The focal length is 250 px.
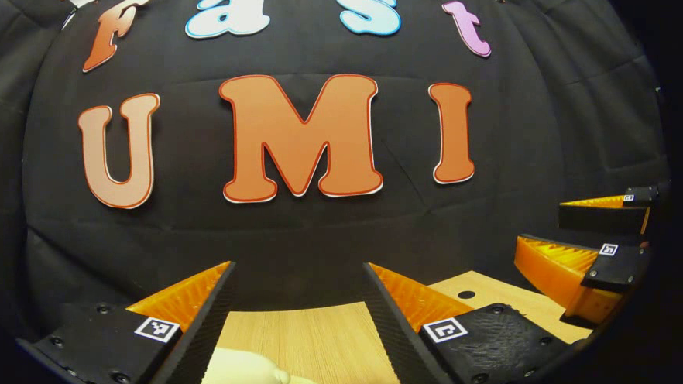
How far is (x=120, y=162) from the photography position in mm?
363

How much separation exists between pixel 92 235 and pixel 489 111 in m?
1.09

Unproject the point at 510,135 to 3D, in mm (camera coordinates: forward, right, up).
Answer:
(577, 497, 159)

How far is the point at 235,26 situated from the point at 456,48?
1.814ft

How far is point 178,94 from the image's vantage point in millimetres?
372

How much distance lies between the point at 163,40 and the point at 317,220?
0.56 metres

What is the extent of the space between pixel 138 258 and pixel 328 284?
0.44m

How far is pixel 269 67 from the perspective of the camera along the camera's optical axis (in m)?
0.40

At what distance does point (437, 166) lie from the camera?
0.53 meters

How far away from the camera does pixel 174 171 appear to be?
40.1 cm

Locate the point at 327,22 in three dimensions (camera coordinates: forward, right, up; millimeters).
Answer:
(415, -13, 408)

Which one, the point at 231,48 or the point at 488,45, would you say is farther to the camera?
the point at 488,45

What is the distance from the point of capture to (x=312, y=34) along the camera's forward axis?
413 mm

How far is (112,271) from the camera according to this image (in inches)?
15.72

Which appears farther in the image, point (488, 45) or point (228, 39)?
point (488, 45)

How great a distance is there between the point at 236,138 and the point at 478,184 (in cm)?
57.9

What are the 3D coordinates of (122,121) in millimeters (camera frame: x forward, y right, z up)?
(346, -451, 157)

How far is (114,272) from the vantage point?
401 mm

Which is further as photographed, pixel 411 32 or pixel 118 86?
pixel 411 32

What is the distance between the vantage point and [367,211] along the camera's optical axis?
20.03 inches

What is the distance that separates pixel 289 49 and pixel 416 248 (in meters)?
0.56
